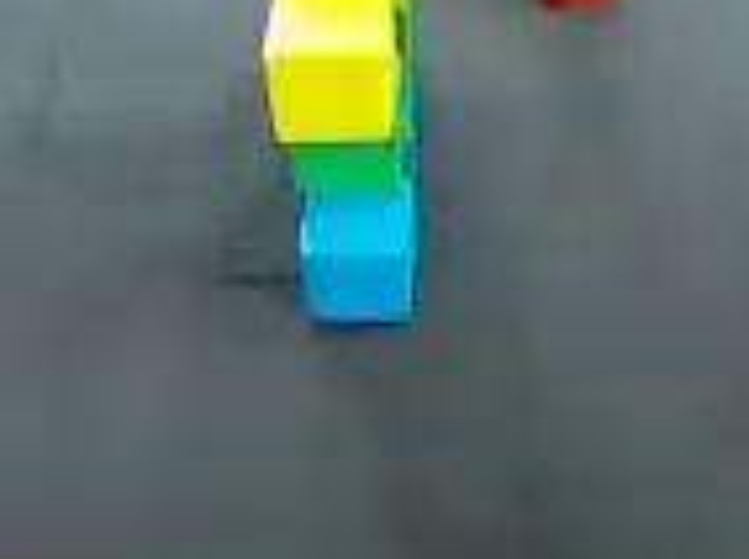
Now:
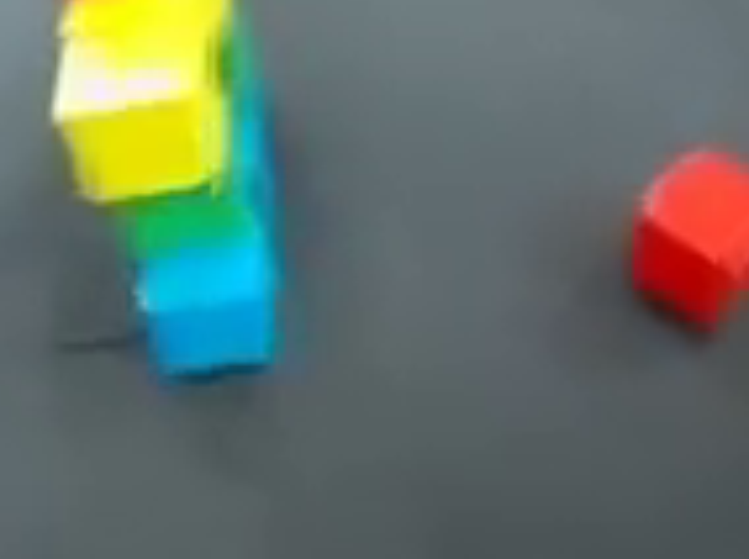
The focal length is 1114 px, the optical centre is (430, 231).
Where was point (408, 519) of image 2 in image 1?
[515, 482]
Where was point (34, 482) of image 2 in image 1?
[155, 397]
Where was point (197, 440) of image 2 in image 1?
[321, 380]
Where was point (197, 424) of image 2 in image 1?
[323, 366]
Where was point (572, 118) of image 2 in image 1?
[706, 139]
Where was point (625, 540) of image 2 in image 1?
[714, 531]
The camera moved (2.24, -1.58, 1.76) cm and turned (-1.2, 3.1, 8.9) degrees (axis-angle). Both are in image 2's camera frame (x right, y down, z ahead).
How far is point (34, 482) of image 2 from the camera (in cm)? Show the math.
Same point in image 1: (155, 397)
Lens distortion: too large to triangulate
Depth ≈ 29.2 cm
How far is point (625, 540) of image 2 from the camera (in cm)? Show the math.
Same point in image 1: (714, 531)
Lens distortion: too large to triangulate
Depth ≈ 27.1 cm
